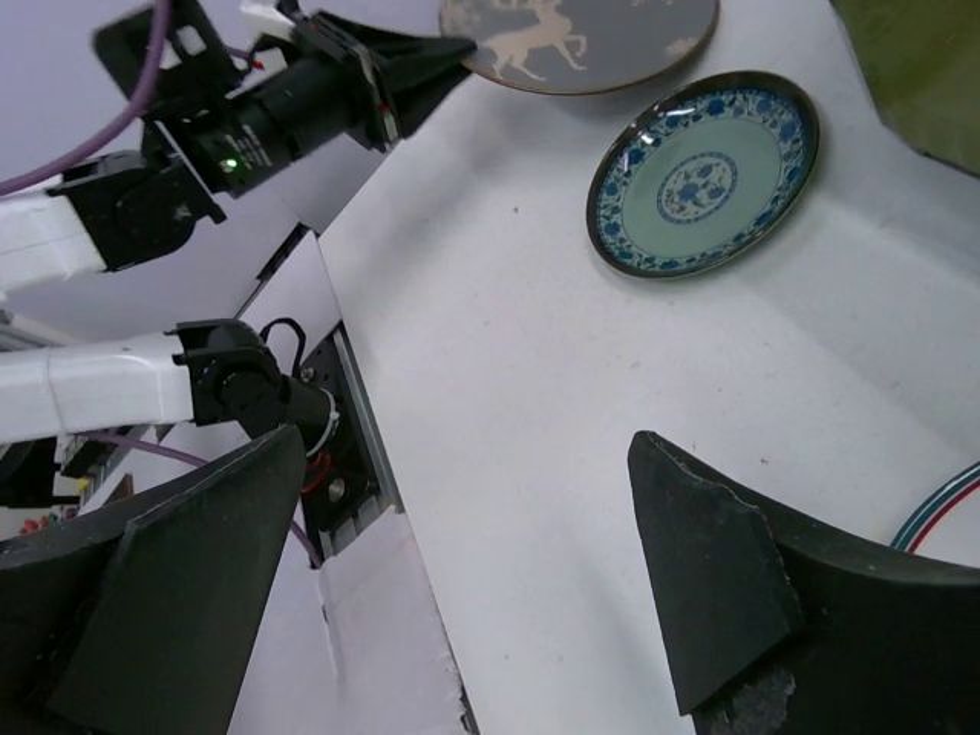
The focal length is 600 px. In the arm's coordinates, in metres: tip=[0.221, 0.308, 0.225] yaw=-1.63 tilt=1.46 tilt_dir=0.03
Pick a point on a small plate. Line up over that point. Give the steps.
Small plate: at (703, 172)
Going straight down, the gripper lands at: (741, 585)
Gap right in the picture ≈ 0.032 m (measured in the arm's xy plane; from this camera angle, the point appears left of the landing spot)
Gap up in the picture ≈ 0.252 m
Picture right, in the arm's axes = (cos(yaw), sin(yaw)) = (cos(-1.63), sin(-1.63)) = (-0.059, -0.998)
Picture up, in the arm's axes = (-sin(yaw), cos(yaw)) = (0.998, -0.059)
Move = gap right × picture right + gap up × picture up = 0.032 × (-0.059, -0.998) + 0.252 × (0.998, -0.059) = (0.250, -0.047) m
Goal = tip + move = (0.221, 0.308) + (0.250, -0.047) = (0.471, 0.261) m
Length of the move = √(0.250² + (-0.047)²) = 0.254 m
Already lined up (within 0.02 m)? 0.254 ≥ 0.02, so no
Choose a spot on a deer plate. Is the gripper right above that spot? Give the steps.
Deer plate: at (590, 34)
Going straight down, the gripper lands at: (741, 585)
Gap right in the picture ≈ -0.014 m
Gap up in the picture ≈ 0.401 m
Picture right, in the arm's axes = (cos(yaw), sin(yaw)) = (cos(-1.63), sin(-1.63)) = (-0.059, -0.998)
Picture up, in the arm's axes = (-sin(yaw), cos(yaw)) = (0.998, -0.059)
Move = gap right × picture right + gap up × picture up = -0.014 × (-0.059, -0.998) + 0.401 × (0.998, -0.059) = (0.401, -0.010) m
Goal = tip + move = (0.221, 0.308) + (0.401, -0.010) = (0.622, 0.298) m
Length of the move = √(0.401² + (-0.010)²) = 0.401 m
Lined up (within 0.02 m)? 0.401 ≥ 0.02, so no
